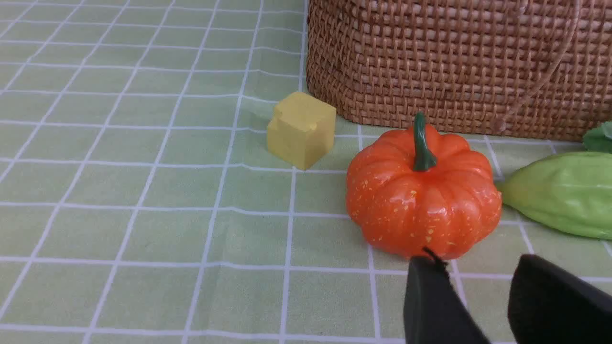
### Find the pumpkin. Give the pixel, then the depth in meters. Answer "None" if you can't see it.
[423, 196], 0.222 meters

